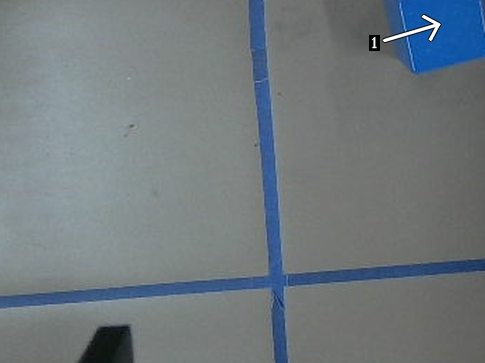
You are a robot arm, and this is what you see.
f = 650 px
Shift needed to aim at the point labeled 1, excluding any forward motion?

8.3 cm right and 7.8 cm up.

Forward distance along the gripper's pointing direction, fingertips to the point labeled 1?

24.1 cm in the pointing direction.

